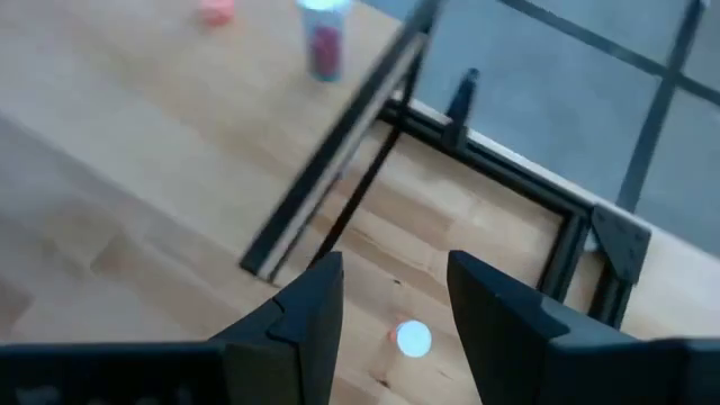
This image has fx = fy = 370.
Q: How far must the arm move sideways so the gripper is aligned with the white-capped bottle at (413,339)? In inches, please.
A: About 0.9 inches right.
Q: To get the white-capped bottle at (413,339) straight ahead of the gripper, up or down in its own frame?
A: It's down in the gripper's frame.
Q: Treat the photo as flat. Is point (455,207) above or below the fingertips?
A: Point (455,207) appears above the fingertips in the photo.
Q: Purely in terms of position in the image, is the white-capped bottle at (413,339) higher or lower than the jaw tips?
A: In the image, the white-capped bottle at (413,339) appears lower than the jaw tips.
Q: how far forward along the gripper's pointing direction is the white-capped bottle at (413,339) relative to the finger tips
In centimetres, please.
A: Close to 12.7 centimetres.
